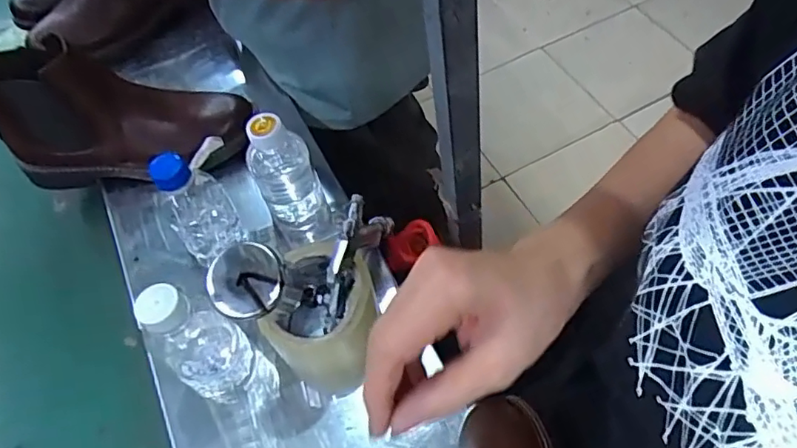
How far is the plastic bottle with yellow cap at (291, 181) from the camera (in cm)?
59.7
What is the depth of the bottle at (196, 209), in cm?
56.1
